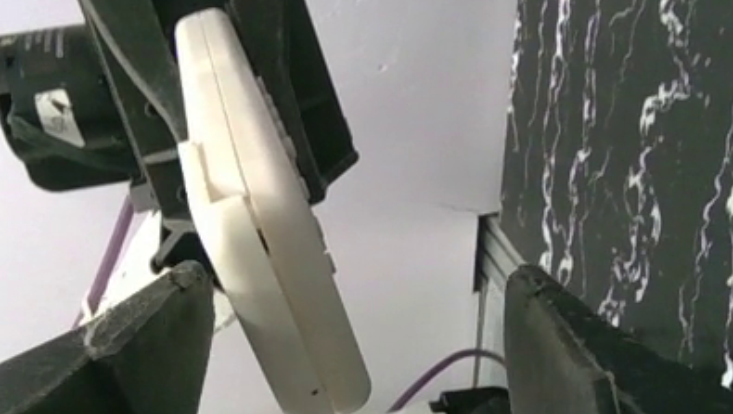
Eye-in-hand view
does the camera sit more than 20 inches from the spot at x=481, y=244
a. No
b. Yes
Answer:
b
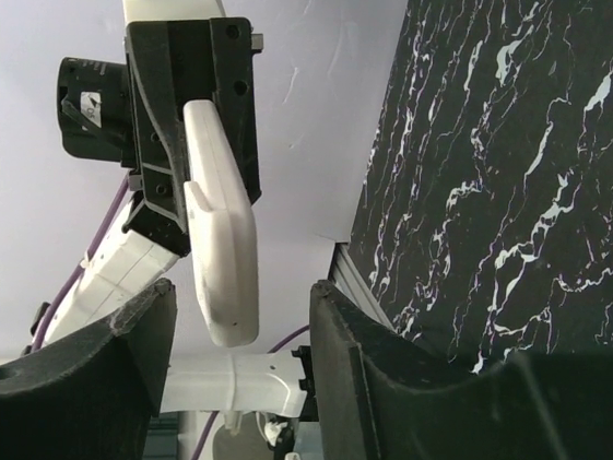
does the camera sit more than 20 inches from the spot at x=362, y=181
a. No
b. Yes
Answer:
b
